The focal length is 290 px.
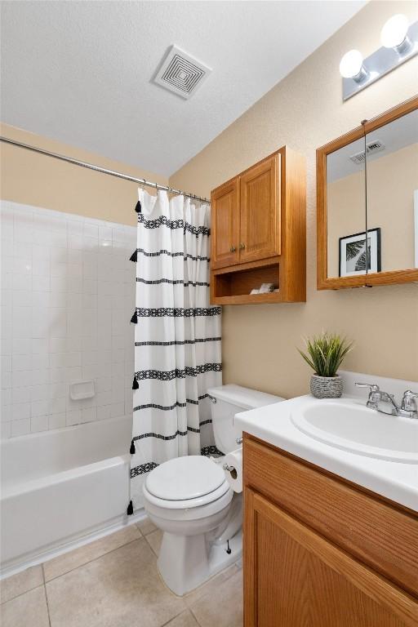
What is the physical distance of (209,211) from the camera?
1911 mm

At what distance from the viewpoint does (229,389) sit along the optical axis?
5.58ft

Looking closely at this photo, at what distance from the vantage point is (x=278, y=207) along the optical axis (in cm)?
134

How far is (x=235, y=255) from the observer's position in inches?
61.9

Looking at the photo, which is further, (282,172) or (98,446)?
(98,446)

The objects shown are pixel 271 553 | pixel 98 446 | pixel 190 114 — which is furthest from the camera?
pixel 98 446

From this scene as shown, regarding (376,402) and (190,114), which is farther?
(190,114)

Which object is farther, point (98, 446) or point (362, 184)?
point (98, 446)

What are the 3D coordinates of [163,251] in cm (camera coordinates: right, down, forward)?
(-26, -36, 167)

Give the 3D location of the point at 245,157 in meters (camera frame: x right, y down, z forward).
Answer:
(0.22, -0.95, 1.78)

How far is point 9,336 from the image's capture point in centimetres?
190

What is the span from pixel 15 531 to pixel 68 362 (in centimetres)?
100

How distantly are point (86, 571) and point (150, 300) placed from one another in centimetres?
135

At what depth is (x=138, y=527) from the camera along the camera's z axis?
1653 millimetres

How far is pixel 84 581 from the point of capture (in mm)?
1312

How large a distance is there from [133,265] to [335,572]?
2.19m

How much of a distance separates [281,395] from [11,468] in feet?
5.74

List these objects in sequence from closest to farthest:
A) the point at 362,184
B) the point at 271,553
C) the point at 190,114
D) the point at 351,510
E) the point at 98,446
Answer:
the point at 351,510 → the point at 271,553 → the point at 362,184 → the point at 190,114 → the point at 98,446

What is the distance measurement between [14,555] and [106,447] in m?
0.86

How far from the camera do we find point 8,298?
1.90 m

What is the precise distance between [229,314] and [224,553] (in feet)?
4.15

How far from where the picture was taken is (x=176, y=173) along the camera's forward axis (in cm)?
248

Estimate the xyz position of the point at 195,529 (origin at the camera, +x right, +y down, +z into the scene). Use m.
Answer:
(-0.06, 0.89, 1.20)
